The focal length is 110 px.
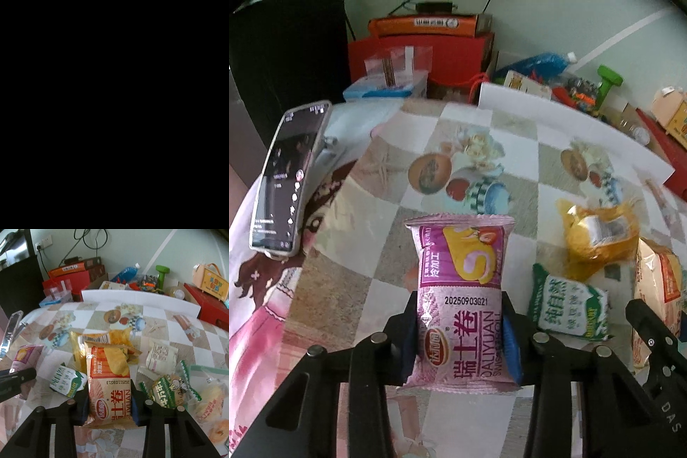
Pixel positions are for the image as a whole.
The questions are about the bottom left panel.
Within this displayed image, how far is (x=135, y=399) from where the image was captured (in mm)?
79

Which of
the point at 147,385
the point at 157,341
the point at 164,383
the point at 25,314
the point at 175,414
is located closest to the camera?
the point at 175,414

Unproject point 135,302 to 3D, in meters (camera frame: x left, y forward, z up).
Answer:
(-0.067, 0.318, 0.130)

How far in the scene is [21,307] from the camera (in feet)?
1.230

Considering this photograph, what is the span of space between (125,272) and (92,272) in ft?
0.527

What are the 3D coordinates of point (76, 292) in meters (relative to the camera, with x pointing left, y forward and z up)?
(0.178, 0.457, 0.250)

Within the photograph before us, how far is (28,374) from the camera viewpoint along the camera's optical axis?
11.7 cm

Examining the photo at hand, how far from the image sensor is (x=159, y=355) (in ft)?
0.552

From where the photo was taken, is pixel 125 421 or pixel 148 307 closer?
pixel 125 421

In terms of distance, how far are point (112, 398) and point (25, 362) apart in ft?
0.479

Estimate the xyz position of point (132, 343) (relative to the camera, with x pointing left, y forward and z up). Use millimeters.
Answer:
(-34, 209, 1)

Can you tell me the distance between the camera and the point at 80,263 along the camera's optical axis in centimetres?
36.7

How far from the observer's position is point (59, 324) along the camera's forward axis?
0.259 meters

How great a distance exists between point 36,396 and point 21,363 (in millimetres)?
68

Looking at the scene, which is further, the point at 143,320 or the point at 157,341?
the point at 143,320

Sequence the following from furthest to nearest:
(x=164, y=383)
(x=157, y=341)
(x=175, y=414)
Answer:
(x=157, y=341)
(x=164, y=383)
(x=175, y=414)

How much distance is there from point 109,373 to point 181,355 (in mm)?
166

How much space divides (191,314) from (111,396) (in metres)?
0.356

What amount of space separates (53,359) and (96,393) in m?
0.152

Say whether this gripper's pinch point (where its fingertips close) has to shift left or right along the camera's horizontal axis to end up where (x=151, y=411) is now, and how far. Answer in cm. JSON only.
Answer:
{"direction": "right", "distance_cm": 3.3}

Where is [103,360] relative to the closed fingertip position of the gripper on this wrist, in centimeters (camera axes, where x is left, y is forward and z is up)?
(0.4, -2.5, 3.2)

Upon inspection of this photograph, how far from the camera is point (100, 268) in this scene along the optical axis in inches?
18.89

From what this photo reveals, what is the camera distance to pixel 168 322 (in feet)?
0.796

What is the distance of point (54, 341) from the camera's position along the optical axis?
0.730 feet

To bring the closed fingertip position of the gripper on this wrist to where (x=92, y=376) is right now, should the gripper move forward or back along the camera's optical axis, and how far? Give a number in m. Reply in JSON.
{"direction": "back", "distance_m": 0.033}

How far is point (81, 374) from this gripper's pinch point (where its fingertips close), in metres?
0.045

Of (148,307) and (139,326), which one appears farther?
(148,307)
